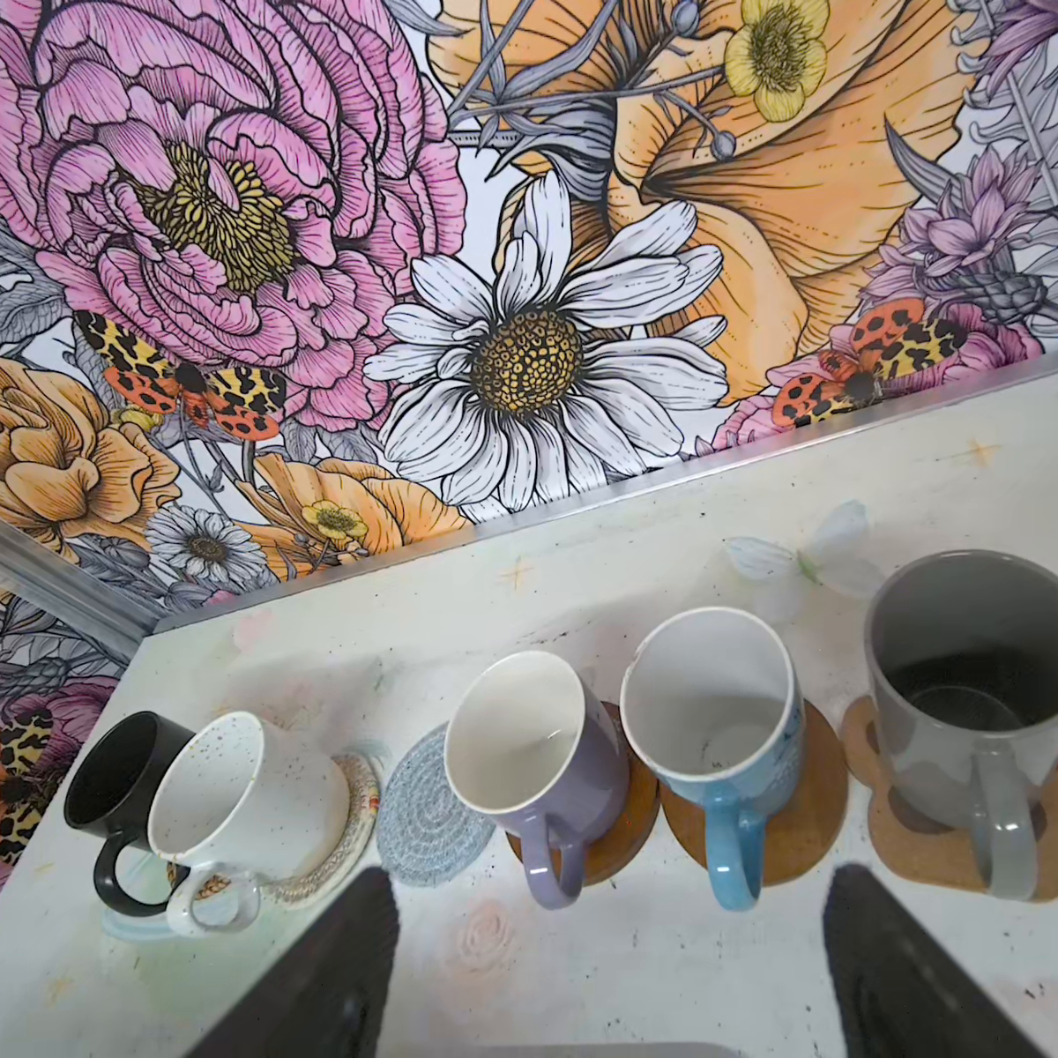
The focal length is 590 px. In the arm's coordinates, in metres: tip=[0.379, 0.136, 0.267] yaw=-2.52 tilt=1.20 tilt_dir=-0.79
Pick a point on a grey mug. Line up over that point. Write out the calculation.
Grey mug: pixel (982, 644)
Where the gripper would land: (813, 1028)
Offset right in the picture ~ 0.118 m
Offset up in the picture ~ 0.133 m
Picture right, in the arm's axes = (cos(yaw), sin(yaw)) = (cos(-2.52), sin(-2.52)) = (-0.813, -0.582)
Picture up, in the arm's axes = (-sin(yaw), cos(yaw)) = (0.582, -0.813)
Move = offset right * picture right + offset up * picture up = 0.118 * (-0.813, -0.582) + 0.133 * (0.582, -0.813) = (-0.019, -0.177) m
Goal = tip + move = (0.379, 0.136) + (-0.019, -0.177) = (0.360, -0.041) m
Length of the move = sqrt((-0.019)**2 + (-0.177)**2) = 0.178 m
Lined up to begin with (within 0.02 m)? 0.178 >= 0.02, so no
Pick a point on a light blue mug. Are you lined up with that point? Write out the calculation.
Light blue mug: pixel (735, 777)
Where the gripper would land: (813, 1028)
Offset right in the picture ~ -0.002 m
Offset up in the picture ~ 0.073 m
Picture right, in the arm's axes = (cos(yaw), sin(yaw)) = (cos(-2.52), sin(-2.52)) = (-0.813, -0.582)
Picture up, in the arm's axes = (-sin(yaw), cos(yaw)) = (0.582, -0.813)
Move = offset right * picture right + offset up * picture up = -0.002 * (-0.813, -0.582) + 0.073 * (0.582, -0.813) = (0.044, -0.058) m
Goal = tip + move = (0.379, 0.136) + (0.044, -0.058) = (0.423, 0.078) m
Length of the move = sqrt(0.044**2 + (-0.058)**2) = 0.073 m
Lined up (within 0.02 m)? 0.073 >= 0.02, so no
